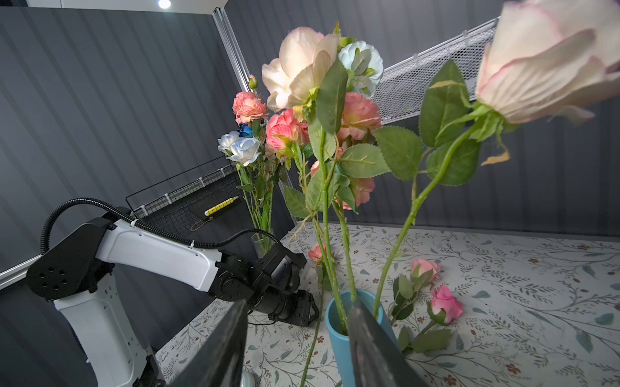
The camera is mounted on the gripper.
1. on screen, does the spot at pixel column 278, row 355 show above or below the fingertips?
below
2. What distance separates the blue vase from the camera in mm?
246mm
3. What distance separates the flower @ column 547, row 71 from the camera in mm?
105mm
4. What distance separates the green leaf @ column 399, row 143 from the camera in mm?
168mm
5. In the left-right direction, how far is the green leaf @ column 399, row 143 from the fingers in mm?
right 80mm
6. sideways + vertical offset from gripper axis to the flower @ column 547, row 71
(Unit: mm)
right 122mm / up 88mm
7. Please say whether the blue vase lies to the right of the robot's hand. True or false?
true
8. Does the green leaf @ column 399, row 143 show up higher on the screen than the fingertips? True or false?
true
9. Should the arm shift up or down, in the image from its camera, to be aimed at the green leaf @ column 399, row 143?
up
